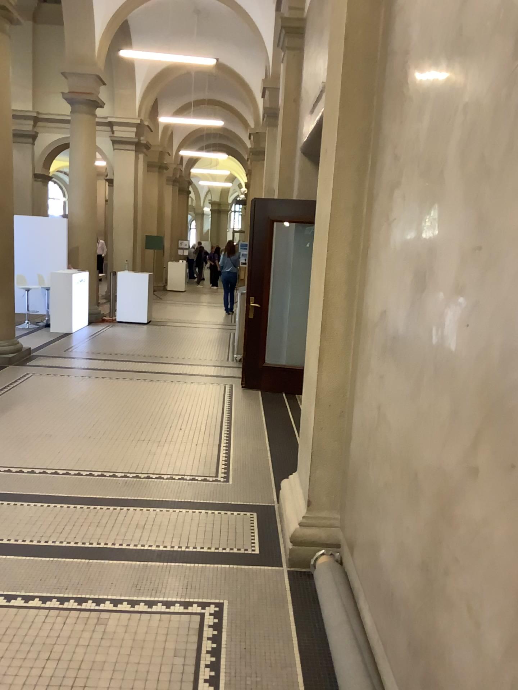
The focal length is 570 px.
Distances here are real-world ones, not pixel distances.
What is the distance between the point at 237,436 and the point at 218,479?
864mm

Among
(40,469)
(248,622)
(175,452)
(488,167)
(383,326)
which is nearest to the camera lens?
(488,167)

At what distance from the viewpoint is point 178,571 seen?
9.50 ft

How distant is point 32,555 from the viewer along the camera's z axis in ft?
9.59

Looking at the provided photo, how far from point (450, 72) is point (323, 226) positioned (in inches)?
49.2

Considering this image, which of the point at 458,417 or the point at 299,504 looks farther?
the point at 299,504

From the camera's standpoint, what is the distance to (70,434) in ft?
15.3

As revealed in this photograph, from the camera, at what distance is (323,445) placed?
3.11 metres

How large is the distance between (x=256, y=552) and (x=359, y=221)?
1.83 m

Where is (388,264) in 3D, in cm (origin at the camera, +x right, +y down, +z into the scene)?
(52, -32, 231)

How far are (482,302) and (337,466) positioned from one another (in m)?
1.76

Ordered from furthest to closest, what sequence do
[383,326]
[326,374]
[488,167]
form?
[326,374] > [383,326] > [488,167]

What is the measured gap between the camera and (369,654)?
86.0 inches

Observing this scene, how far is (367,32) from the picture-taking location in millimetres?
2697

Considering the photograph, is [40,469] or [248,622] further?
[40,469]

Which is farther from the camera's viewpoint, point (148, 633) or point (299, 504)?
point (299, 504)

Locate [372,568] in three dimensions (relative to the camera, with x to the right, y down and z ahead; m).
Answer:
(0.45, 0.90, 2.29)

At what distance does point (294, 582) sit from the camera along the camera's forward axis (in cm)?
288

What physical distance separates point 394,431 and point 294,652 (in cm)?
103

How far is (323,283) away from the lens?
299cm

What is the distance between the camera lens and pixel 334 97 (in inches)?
111

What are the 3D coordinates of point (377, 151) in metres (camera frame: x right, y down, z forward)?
(0.53, -0.86, 2.57)

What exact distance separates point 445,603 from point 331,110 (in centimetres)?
228
